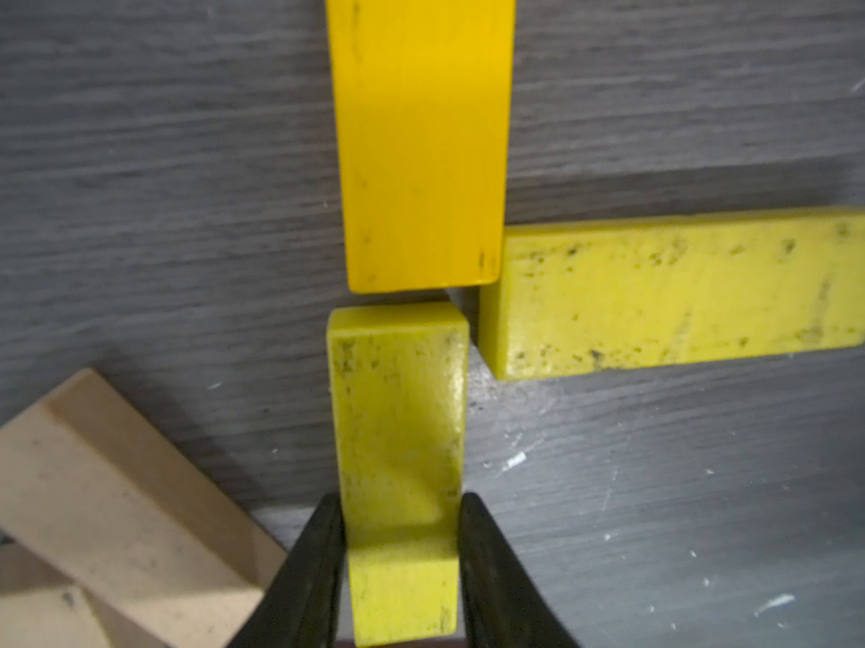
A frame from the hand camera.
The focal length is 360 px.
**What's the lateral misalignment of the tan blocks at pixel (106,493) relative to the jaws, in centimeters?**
6.0 to the left

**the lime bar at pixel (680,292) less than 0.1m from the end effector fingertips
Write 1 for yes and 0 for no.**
1

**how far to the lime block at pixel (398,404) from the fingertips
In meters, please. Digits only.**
0.042

